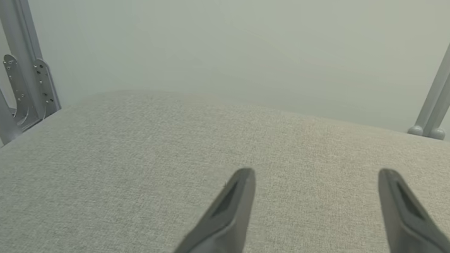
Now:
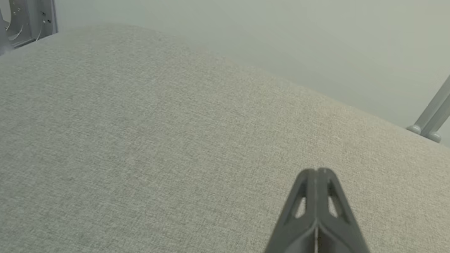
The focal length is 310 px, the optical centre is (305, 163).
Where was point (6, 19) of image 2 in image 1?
[12, 106]
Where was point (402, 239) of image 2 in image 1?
hidden
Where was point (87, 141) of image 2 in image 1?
[94, 208]
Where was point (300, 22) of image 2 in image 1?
[281, 52]
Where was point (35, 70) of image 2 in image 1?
[39, 151]
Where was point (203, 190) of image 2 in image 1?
hidden
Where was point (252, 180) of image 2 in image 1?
[255, 214]
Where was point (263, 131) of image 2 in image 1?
[259, 164]
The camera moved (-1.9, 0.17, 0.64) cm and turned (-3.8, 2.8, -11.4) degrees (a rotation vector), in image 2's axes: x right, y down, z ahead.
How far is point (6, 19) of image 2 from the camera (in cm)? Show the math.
In image 1: (12, 106)
Lens distortion: too large to triangulate
Depth by eye ≈ 67.7 cm
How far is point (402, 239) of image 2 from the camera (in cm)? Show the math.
In image 1: hidden, so can't triangulate
Depth by eye ≈ 28.9 cm
